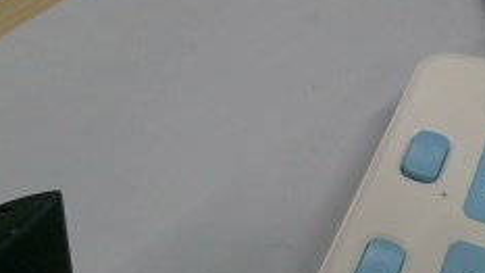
Does the small blue switch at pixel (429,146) measure less than 3 cm in width? Answer: Yes
Would the small blue switch need to be nudged right or left to be horizontally centred in the image? Answer: Left
